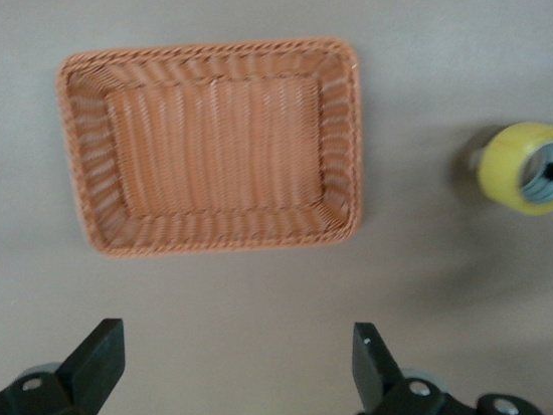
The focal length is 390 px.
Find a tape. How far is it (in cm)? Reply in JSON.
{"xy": [513, 167], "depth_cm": 46.6}
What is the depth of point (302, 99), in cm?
50.4
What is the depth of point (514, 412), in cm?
9.3
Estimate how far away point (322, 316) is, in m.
0.587
